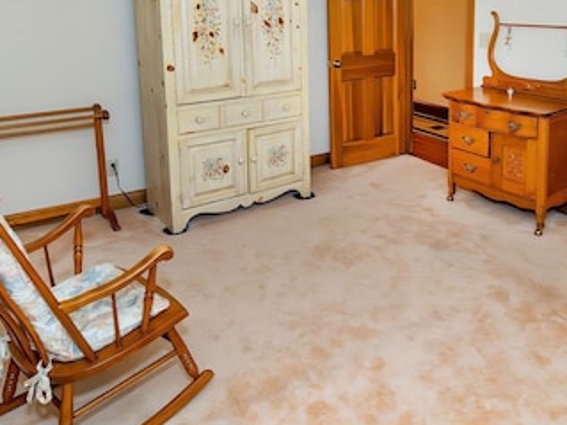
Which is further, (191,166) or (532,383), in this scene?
(191,166)

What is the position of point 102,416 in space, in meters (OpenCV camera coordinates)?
(-0.65, 0.74, 2.53)

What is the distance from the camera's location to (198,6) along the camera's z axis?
410 cm

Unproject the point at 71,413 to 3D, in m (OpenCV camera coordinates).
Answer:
(-0.67, 0.64, 2.26)

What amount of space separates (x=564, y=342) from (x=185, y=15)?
289 centimetres

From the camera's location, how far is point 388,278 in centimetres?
349

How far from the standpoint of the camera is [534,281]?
3.34 metres

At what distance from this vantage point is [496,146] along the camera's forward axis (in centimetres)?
420

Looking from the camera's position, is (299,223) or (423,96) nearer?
(299,223)

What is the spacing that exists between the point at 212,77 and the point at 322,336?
2063 mm

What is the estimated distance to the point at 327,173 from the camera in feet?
18.1

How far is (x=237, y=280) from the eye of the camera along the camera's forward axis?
11.8 feet

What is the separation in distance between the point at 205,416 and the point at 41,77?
2.81m

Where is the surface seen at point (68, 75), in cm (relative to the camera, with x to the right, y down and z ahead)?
(-140, -91, 446)

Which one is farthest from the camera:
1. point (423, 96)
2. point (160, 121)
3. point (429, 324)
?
point (423, 96)

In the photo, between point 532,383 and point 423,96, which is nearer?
point 532,383

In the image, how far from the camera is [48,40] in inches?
171

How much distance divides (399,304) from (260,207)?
1.79m

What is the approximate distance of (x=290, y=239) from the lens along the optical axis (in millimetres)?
4130

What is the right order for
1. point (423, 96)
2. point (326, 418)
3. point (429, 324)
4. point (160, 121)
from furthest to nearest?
point (423, 96)
point (160, 121)
point (429, 324)
point (326, 418)

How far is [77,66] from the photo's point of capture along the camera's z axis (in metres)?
4.48

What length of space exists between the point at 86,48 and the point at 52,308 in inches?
111

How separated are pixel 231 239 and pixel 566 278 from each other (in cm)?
202
